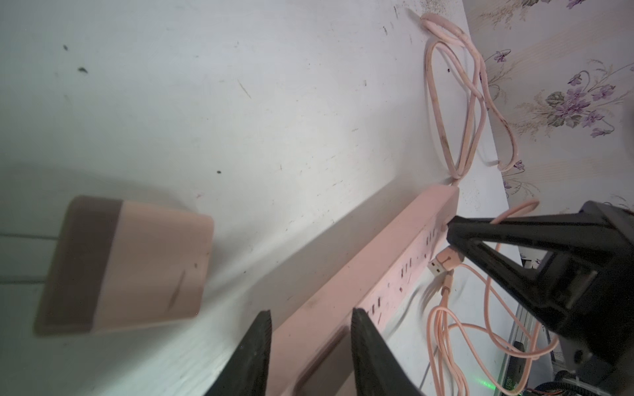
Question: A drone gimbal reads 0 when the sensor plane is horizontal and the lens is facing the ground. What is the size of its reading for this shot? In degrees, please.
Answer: 38

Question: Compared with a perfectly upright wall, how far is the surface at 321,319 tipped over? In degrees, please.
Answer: 17

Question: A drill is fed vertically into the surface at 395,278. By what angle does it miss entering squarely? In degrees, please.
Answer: 14

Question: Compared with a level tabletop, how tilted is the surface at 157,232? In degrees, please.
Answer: 2

